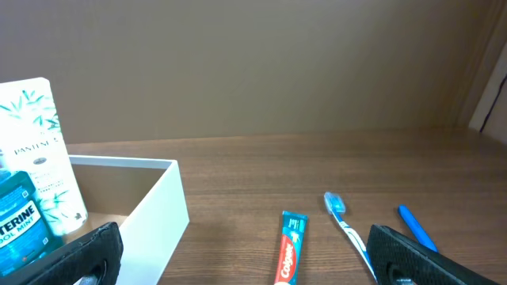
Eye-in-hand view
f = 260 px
> fingers -> the toothpaste tube located at (290, 247): lateral, vertical, depth? No need to be exact. Use a full sentence.
For the tool tip to get to the toothpaste tube located at (290, 247), move it 4 centimeters to the right, 16 centimeters down and 15 centimeters forward.
> I want to know the distance between the gripper fingertips and the toothbrush located at (349, 226). No need to be exact. Use a full sentence.
The straight-line distance between the gripper tips and the toothbrush located at (349, 226) is 30 centimeters.
> How far forward must the end effector still travel before its fingertips draw even with the razor located at (416, 230)? No need to be exact. Use a full sentence.
Measured along the approach axis, the fingertips are short of the razor located at (416, 230) by 18 centimeters.
> lateral delta fingertips to the razor located at (416, 230)
No need to be exact. Use a full sentence.
Seen from the wrist camera, the razor located at (416, 230) is offset from the fingertips by 21 centimeters to the right.
